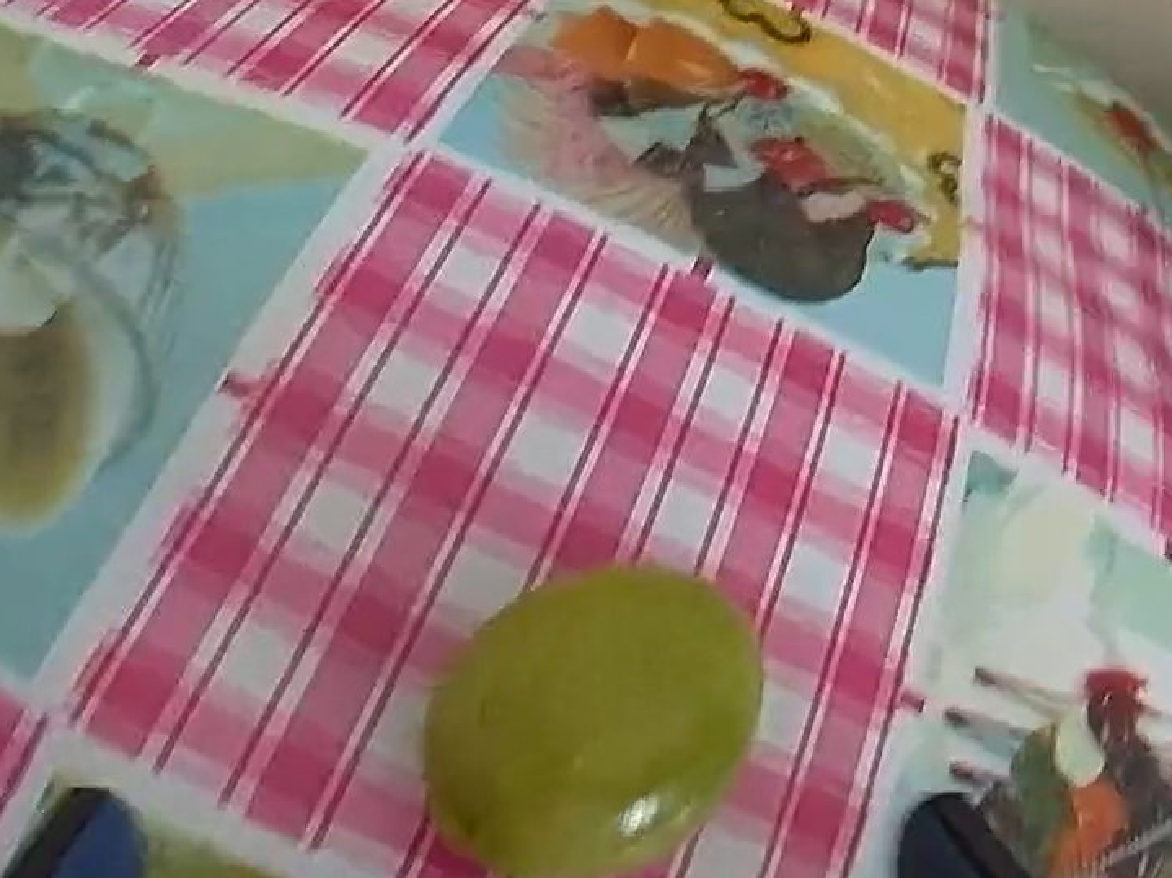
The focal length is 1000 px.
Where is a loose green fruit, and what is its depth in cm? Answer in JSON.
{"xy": [597, 724], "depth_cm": 11.8}
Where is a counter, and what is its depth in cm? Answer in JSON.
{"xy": [646, 386], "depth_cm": 17.7}
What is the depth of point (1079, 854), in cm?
15.9
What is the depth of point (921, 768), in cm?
16.0
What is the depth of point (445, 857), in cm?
13.9
